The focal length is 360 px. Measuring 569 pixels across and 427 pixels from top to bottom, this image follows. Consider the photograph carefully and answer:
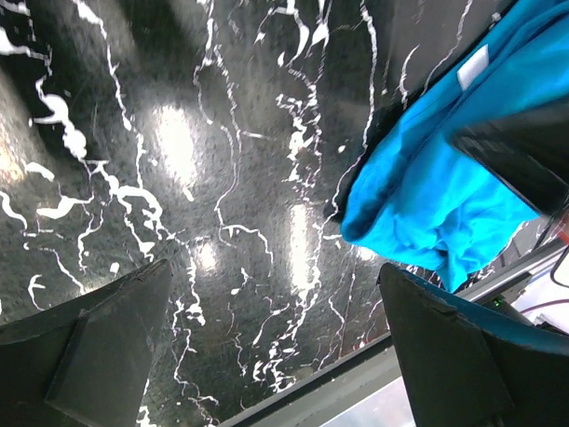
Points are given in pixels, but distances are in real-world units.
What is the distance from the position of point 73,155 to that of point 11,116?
2.6 cm

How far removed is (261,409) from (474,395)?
37.9 cm

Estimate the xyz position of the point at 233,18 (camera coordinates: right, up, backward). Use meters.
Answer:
(-0.023, 0.086, -0.161)

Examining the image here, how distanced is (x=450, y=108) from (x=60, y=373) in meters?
0.265

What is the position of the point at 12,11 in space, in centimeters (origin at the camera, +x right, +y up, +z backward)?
(-9.4, 7.0, -12.5)

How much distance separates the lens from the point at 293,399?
0.432m

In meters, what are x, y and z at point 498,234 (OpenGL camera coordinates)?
(0.204, -0.020, -0.344)

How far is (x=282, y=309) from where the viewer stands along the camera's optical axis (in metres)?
0.309

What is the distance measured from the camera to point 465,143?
0.766 feet

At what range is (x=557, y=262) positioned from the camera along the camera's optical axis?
0.594 meters

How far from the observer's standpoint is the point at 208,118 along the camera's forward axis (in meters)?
0.181

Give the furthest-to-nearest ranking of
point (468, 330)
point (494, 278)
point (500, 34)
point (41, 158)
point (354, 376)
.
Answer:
point (494, 278) → point (354, 376) → point (500, 34) → point (41, 158) → point (468, 330)

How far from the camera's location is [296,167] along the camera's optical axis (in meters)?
0.227

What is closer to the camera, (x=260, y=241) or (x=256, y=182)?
(x=256, y=182)

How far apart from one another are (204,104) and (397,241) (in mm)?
192

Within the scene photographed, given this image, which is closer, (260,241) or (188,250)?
(188,250)

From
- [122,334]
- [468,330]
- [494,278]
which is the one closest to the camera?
[468,330]

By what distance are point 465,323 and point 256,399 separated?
13.91 inches

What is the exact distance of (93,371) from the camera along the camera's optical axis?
0.087 m

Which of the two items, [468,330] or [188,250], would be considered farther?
[188,250]

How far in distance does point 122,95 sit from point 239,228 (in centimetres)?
10.6

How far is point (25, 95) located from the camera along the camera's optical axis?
0.456 feet

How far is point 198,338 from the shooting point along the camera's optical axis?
275 millimetres
